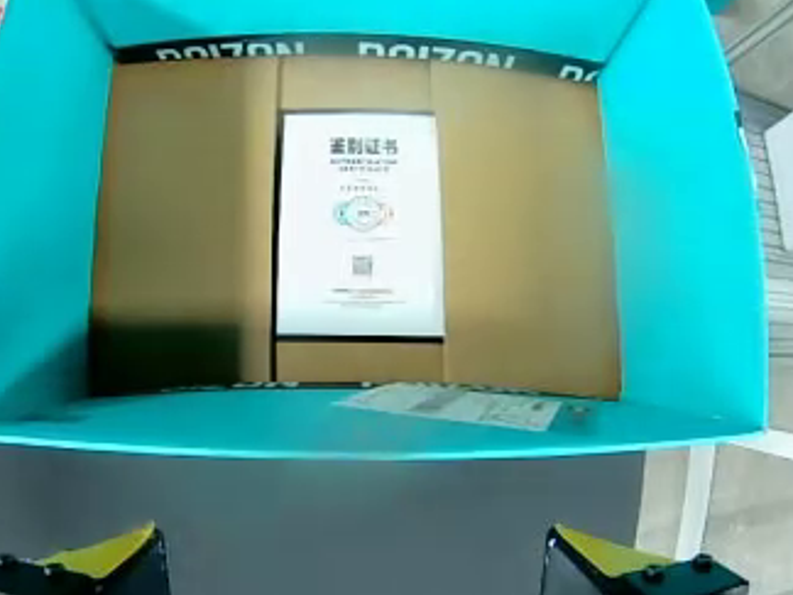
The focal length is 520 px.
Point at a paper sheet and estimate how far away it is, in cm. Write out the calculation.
Position in the image: (361, 219)
Edges: (277, 227), (441, 227)
Size in the image = 441 − 277 = 164 px
Real size ≈ 11.3 cm
Depth = focal length × real size / size in the image = 520 × 11.3 / 164 = 35.8 cm
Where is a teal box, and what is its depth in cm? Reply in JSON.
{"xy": [13, 238], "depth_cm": 23.7}
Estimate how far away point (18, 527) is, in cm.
34.7
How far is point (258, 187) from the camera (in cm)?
34.5
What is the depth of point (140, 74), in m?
0.338
